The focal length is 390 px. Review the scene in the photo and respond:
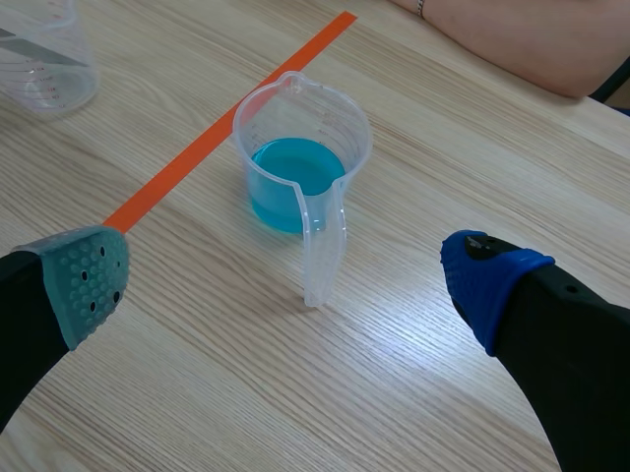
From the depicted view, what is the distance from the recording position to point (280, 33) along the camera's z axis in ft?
1.428

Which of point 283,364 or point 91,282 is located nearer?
point 91,282

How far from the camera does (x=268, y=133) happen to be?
305 millimetres

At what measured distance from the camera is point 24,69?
0.286m

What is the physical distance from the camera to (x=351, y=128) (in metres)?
0.283

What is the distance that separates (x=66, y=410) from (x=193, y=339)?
0.084 metres

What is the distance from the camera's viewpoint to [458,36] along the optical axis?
0.467 metres

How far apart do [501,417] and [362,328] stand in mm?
116

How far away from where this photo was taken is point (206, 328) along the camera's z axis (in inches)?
10.69

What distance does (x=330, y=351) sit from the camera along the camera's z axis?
27.7cm

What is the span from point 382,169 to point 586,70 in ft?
0.903

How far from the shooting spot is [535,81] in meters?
0.452

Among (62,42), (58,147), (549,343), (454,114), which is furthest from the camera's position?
(454,114)

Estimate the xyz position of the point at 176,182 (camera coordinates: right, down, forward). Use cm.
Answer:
(-12.2, -4.4, 32.4)

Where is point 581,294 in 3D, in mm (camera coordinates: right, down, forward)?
(50, 12, 73)

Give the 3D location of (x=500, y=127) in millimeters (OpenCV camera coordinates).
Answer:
(193, -115, 411)

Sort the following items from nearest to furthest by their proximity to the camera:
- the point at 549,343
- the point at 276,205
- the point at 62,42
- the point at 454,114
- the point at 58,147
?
the point at 549,343
the point at 276,205
the point at 62,42
the point at 58,147
the point at 454,114

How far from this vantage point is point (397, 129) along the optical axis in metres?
0.389

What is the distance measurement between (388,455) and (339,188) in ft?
0.582

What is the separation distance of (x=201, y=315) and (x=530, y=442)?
0.248 metres

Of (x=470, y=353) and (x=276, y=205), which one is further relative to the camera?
(x=470, y=353)

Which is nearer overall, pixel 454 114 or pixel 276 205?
pixel 276 205

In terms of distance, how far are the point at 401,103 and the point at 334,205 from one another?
224 millimetres
